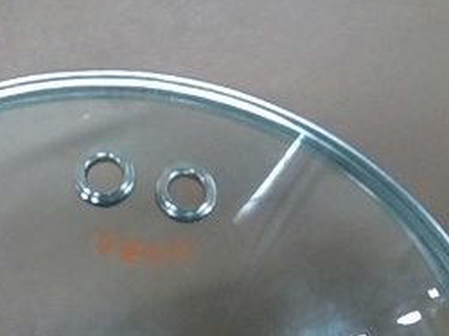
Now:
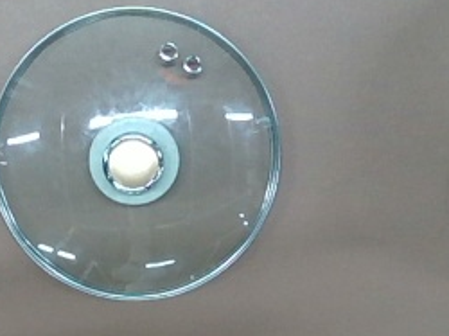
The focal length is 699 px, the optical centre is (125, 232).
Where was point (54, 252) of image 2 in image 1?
out of view
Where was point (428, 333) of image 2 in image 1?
out of view
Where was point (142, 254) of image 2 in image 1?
out of view
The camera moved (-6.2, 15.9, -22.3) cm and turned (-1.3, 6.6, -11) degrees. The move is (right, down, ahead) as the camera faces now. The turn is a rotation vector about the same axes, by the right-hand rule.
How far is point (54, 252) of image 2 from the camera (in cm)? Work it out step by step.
Same point in image 1: out of view, so can't triangulate
Depth ≈ 58.6 cm
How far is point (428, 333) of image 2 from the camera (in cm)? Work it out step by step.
Same point in image 1: out of view, so can't triangulate
Depth ≈ 59.6 cm
